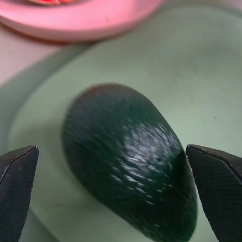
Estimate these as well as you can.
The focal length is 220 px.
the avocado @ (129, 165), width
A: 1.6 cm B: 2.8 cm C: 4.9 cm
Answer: C
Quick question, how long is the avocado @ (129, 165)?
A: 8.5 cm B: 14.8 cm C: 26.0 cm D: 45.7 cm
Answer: A
